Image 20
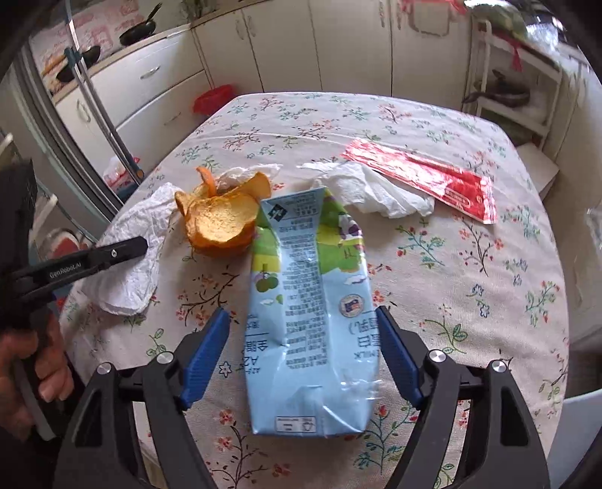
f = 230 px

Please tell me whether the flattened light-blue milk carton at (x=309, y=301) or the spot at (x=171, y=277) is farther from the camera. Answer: In terms of distance to the camera, between the flattened light-blue milk carton at (x=309, y=301) and the spot at (x=171, y=277) the larger belongs to the spot at (x=171, y=277).
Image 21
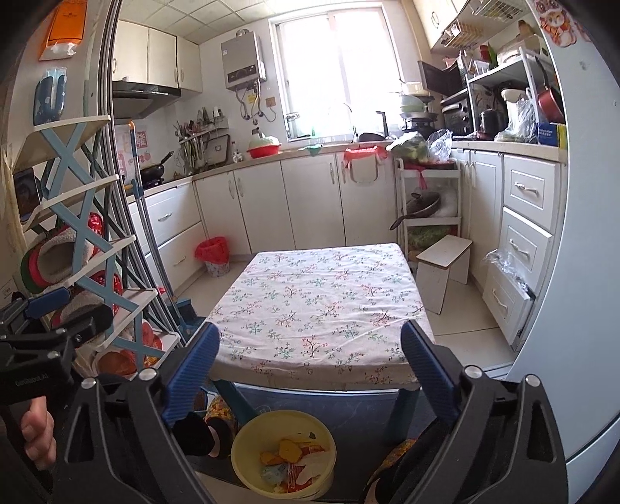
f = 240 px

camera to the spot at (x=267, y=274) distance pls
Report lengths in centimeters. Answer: The distance between the lens and the spot at (x=267, y=274) is 70.8 cm.
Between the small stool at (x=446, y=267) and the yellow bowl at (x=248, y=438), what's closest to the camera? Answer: Checking the small stool at (x=446, y=267) against the yellow bowl at (x=248, y=438), the one with less depth is the yellow bowl.
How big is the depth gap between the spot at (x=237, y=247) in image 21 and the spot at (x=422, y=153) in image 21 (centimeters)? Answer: Relative to the camera, the spot at (x=237, y=247) in image 21 is deeper than the spot at (x=422, y=153) in image 21 by 76.5 cm.
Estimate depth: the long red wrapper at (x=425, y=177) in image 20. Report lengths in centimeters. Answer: Looking through the camera, the long red wrapper at (x=425, y=177) in image 20 is about 17.9 cm away.
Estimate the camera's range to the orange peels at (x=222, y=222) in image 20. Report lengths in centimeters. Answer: The estimated depth of the orange peels at (x=222, y=222) in image 20 from the camera is 15.6 cm.
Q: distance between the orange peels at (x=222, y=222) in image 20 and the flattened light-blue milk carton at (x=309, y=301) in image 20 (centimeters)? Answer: Measured in 3D, the distance from the orange peels at (x=222, y=222) in image 20 to the flattened light-blue milk carton at (x=309, y=301) in image 20 is 8.9 cm.
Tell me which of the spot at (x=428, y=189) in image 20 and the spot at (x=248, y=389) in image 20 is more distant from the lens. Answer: In terms of distance to the camera, between the spot at (x=428, y=189) in image 20 and the spot at (x=248, y=389) in image 20 the larger belongs to the spot at (x=428, y=189) in image 20.
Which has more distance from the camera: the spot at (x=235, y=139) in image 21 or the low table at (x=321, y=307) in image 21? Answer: Checking the low table at (x=321, y=307) in image 21 against the spot at (x=235, y=139) in image 21, the farther from the camera turns out to be the spot at (x=235, y=139) in image 21.
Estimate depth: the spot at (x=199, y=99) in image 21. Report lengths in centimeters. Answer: Looking through the camera, the spot at (x=199, y=99) in image 21 is about 179.4 cm away.
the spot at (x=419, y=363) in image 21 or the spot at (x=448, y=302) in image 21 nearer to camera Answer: Comparing how far the spot at (x=419, y=363) in image 21 and the spot at (x=448, y=302) in image 21 are from the camera, the nearer is the spot at (x=419, y=363) in image 21.
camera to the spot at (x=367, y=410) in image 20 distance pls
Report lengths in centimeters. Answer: The distance between the camera and the spot at (x=367, y=410) in image 20 comes out to 7.3 cm.
